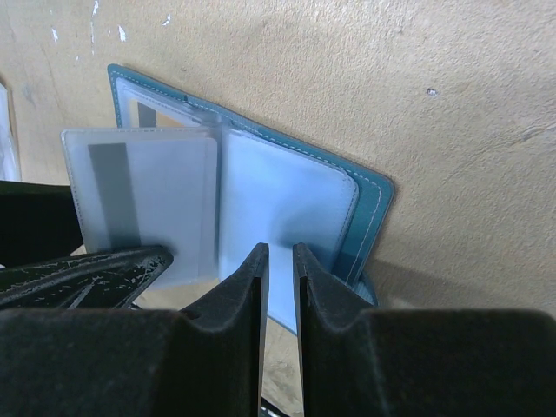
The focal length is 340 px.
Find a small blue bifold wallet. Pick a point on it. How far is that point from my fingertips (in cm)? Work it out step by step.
Where the fingertips would meet: pixel (281, 249), depth ≈ 15.0 cm
Small blue bifold wallet: pixel (189, 177), depth ≈ 15.3 cm
Ahead = object depth − fingertip depth = 15.3 − 15.0 = 0.3 cm
Right of the fingertips ≈ -4.1 cm
Down from the fingertips ≈ -3.2 cm
Total distance = √(ahead² + right² + down²) = √(0.3² + (-4.1)² + (-3.2)²) = 5.2 cm
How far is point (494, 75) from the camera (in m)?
0.089
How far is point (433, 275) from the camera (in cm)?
12.5
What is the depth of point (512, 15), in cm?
8.2
